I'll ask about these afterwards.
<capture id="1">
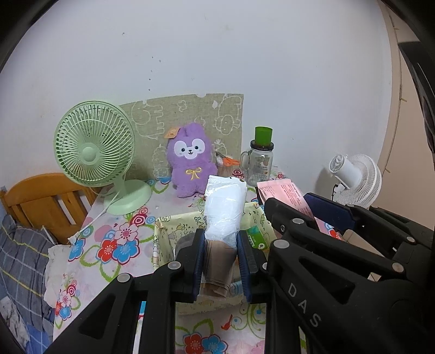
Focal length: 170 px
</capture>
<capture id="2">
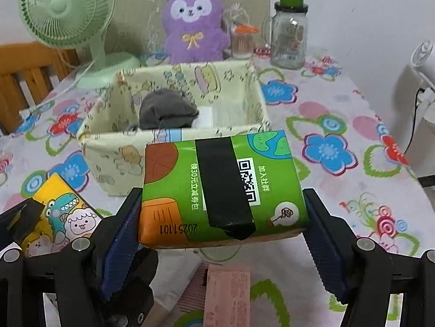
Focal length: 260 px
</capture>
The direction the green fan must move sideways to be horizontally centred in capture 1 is right.
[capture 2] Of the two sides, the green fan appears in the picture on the left.
